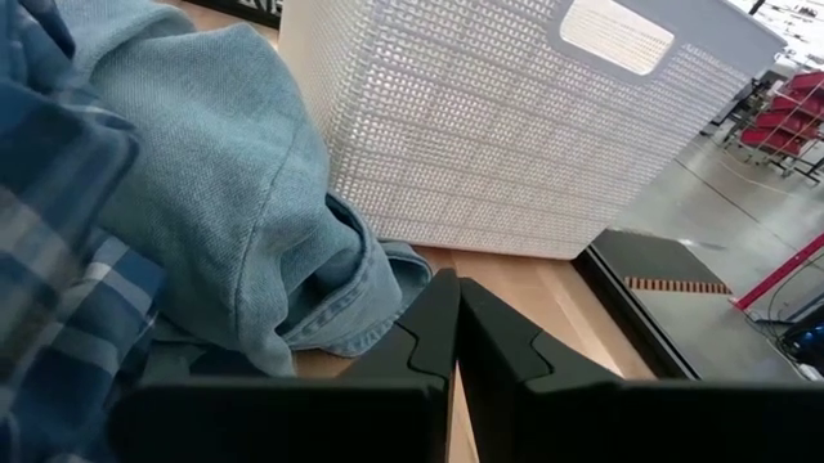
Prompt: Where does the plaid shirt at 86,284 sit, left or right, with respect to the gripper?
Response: The answer is left.

